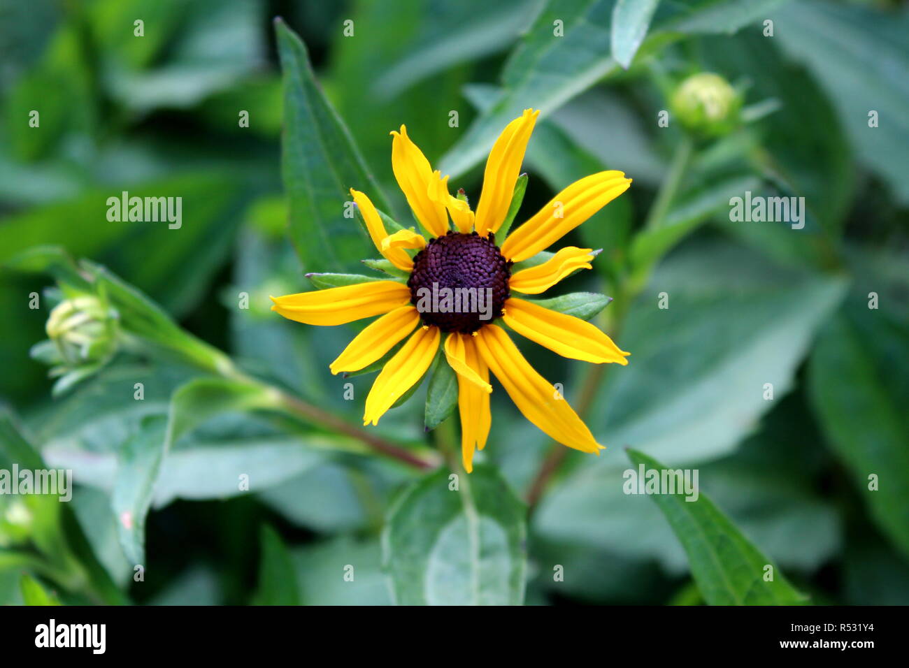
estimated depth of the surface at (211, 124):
35.7 cm
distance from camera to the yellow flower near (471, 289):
19.2 cm
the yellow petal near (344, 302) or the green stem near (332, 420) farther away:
the green stem
